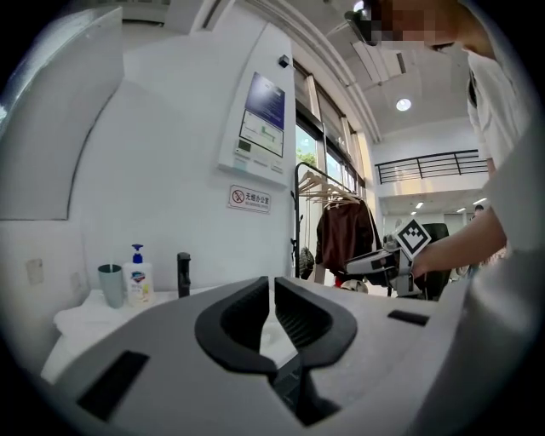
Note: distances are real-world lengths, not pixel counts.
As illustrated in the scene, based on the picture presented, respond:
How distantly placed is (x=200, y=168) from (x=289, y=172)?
0.519 metres

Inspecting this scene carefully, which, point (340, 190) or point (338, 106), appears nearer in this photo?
point (340, 190)

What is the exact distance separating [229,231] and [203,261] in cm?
17.5

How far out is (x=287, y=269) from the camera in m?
0.780

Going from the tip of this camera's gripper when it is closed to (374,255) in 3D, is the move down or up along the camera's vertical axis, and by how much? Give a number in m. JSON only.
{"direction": "down", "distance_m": 0.051}

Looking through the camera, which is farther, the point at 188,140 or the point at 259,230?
the point at 259,230

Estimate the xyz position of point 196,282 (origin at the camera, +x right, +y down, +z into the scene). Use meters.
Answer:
(-0.313, 0.290, 0.461)

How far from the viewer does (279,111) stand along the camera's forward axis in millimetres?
778

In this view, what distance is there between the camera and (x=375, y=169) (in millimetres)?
4010

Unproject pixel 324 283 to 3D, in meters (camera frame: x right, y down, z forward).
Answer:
(0.783, 1.009, 1.627)

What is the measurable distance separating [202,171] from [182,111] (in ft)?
1.055

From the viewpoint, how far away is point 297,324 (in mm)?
68

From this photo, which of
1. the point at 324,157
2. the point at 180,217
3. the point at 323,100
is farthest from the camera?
the point at 323,100

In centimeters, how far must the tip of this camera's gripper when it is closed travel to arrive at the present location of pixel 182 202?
51.5

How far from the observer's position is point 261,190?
2.341 ft

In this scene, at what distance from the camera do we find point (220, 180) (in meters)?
0.566

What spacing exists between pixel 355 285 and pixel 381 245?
0.467 meters

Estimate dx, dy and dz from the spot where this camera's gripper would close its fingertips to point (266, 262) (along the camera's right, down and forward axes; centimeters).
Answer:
(-3.2, 22.2, 58.5)

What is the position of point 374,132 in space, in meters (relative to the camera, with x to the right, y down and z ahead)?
(3.960, -3.119, 3.591)

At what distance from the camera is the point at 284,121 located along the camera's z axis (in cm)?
80.7

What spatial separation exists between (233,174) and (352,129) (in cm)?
509.7

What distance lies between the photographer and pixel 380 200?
12.943 feet

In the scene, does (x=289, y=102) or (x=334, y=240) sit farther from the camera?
(x=334, y=240)

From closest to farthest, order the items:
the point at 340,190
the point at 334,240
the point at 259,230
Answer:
the point at 259,230, the point at 340,190, the point at 334,240

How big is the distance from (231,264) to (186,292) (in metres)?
0.243

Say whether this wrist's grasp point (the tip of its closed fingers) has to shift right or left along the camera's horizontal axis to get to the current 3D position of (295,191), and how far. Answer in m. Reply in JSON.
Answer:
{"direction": "right", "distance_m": 0.148}

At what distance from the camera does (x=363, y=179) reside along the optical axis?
129.34 inches
